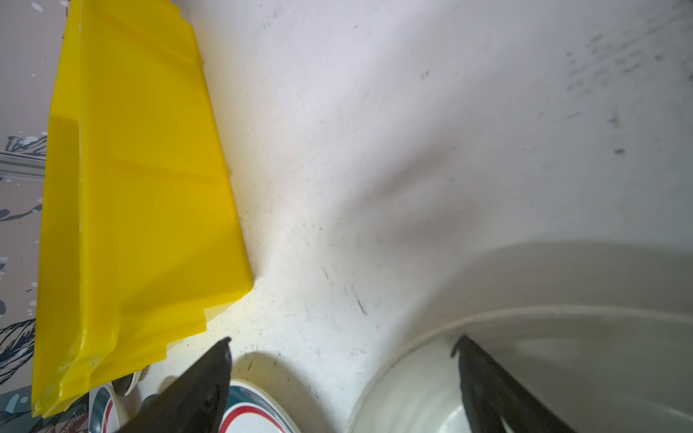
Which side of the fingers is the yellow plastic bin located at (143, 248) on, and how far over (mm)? left by 116
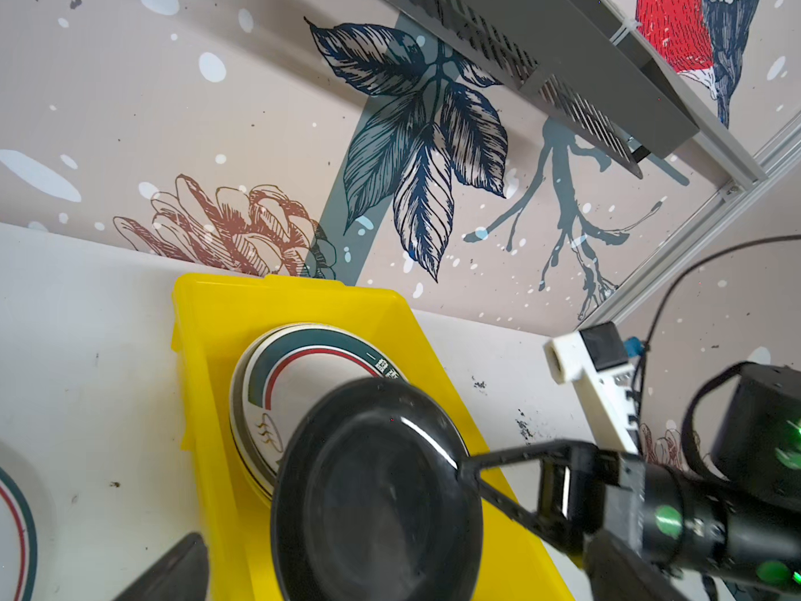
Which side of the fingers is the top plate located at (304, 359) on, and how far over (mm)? left by 86
